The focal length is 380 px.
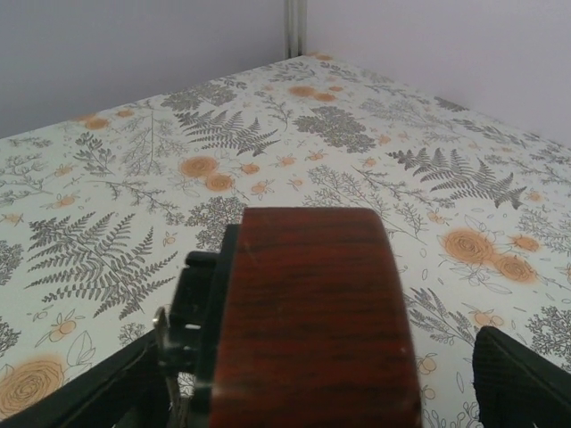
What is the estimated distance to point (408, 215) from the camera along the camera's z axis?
1.192ft

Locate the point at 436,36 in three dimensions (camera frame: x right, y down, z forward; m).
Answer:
(0.220, -0.258, 0.537)

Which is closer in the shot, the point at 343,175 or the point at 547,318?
the point at 547,318

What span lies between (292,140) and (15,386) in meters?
0.348

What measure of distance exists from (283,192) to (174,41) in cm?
37.2

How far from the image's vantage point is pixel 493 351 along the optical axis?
80 mm

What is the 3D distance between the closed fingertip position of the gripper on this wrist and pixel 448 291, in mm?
233

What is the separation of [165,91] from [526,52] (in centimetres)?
53.1

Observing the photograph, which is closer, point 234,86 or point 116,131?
point 116,131

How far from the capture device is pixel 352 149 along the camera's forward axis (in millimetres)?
457

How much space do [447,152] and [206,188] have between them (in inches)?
11.23

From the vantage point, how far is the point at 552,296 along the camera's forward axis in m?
0.284

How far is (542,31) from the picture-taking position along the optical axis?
43.0 cm

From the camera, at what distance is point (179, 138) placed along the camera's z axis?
1.574 feet

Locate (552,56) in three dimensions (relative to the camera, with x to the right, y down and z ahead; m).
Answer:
(0.322, -0.190, 0.432)

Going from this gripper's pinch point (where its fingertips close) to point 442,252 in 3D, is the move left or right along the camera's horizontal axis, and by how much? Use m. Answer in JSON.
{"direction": "right", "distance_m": 0.128}

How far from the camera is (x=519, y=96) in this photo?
482 millimetres

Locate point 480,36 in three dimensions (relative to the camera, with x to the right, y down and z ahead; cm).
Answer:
(26.1, -23.8, 48.9)

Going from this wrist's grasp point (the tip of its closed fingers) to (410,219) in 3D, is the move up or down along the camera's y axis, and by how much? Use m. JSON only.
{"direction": "up", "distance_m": 0.029}

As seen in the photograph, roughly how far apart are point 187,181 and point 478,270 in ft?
0.968

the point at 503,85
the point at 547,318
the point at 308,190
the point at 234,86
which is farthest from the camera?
the point at 234,86

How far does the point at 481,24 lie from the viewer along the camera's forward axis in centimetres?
48.2

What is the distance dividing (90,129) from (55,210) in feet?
0.525

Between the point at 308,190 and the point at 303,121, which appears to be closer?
the point at 308,190

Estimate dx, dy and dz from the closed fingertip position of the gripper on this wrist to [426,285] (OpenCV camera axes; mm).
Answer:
(103, 23, 204)

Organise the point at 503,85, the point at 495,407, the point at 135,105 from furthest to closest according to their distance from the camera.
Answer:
the point at 135,105 > the point at 503,85 > the point at 495,407

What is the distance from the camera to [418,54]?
0.572 m
